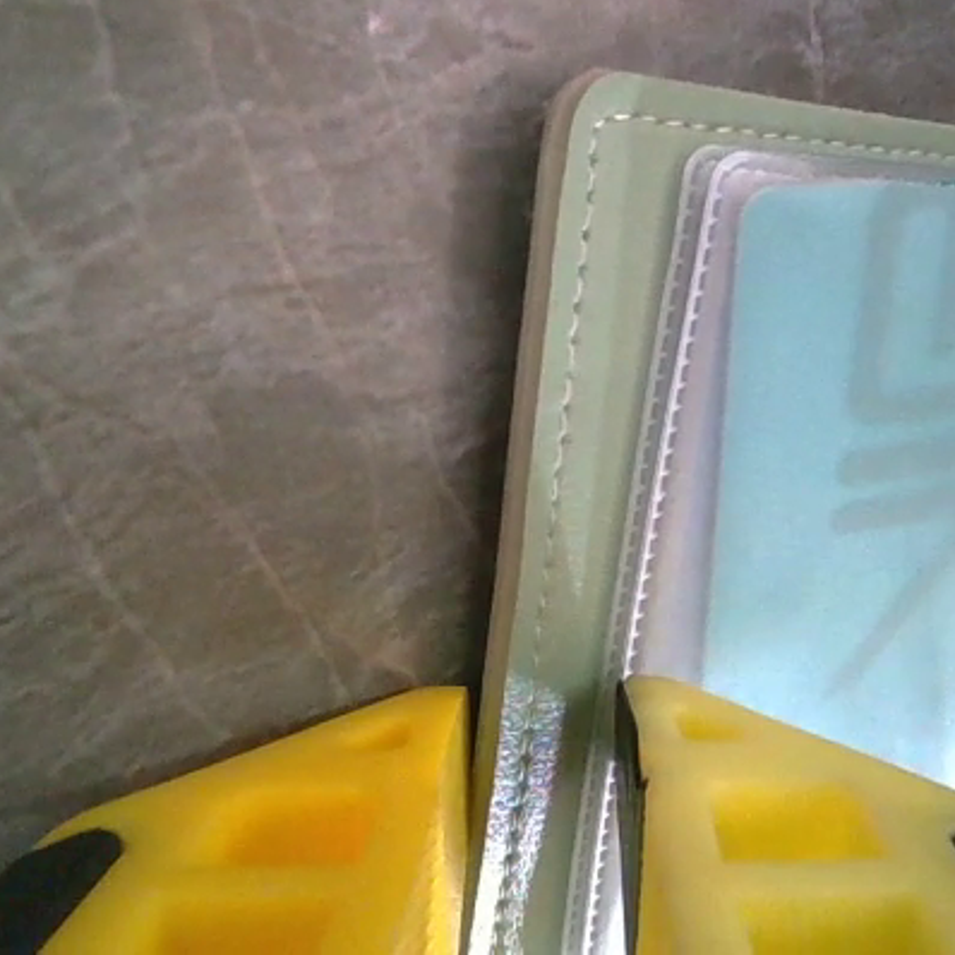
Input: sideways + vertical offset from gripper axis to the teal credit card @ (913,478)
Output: Shift it 4.0 cm to the right and 1.7 cm up.
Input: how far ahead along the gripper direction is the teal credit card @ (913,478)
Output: 2.0 cm.
